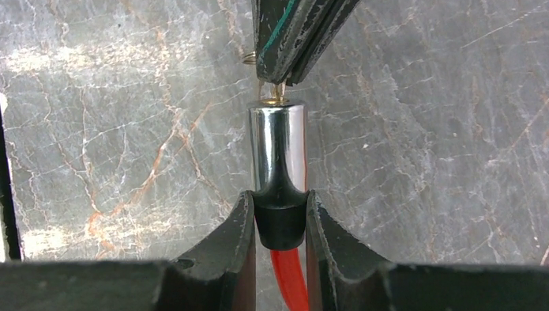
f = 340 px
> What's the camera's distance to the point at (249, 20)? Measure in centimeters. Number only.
22.9
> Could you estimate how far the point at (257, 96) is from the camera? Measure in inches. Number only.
9.0
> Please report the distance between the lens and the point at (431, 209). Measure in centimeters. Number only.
25.3
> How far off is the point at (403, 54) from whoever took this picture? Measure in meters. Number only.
0.250
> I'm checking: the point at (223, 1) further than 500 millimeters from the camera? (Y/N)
N
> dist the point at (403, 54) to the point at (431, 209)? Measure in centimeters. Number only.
11.8
